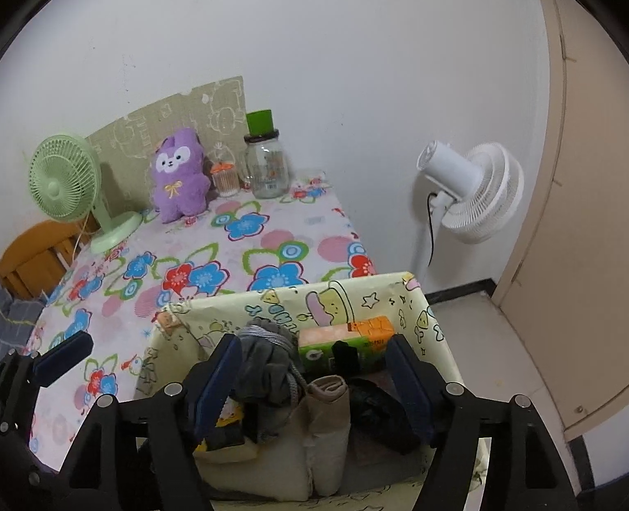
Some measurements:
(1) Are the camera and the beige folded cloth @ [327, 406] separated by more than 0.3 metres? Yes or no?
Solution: no
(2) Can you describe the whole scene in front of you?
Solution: A table with a floral cover stands by a white wall, holding a green fan, a purple plush toy and a glass jar with a lid. In front of it is a patterned fabric bin filled with folded cloths and an orange and green pack. A white fan stands to the right, near a beige door, and black gripper parts show at the bottom.
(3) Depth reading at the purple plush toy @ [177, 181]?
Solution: approximately 0.475 metres
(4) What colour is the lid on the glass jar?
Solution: The lid on the glass jar is green.
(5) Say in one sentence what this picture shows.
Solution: The picture shows a fabric bin of folded cloths in front of a flower-patterned table, with two fans in the room and your black gripper parts in the foreground.
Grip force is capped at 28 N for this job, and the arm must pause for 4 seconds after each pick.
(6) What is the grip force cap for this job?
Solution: The grip force cap is 28 N.
